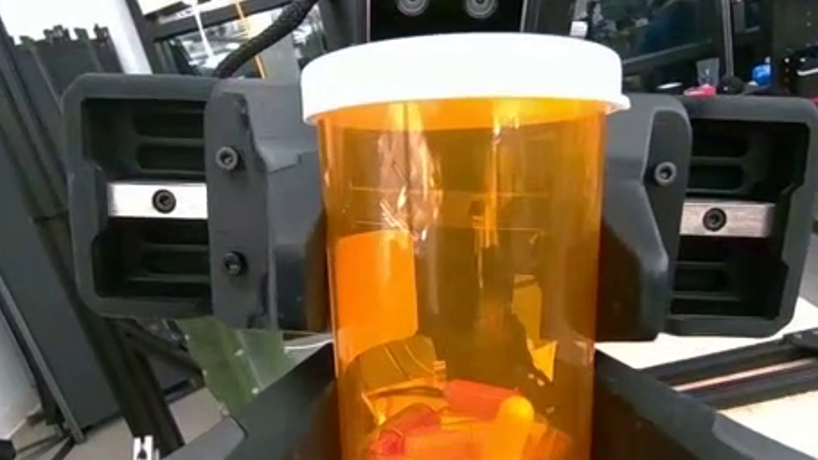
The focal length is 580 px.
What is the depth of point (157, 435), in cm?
60.3
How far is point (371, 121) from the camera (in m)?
0.077
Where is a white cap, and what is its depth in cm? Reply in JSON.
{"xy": [473, 65], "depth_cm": 7.2}
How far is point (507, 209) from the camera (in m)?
0.076
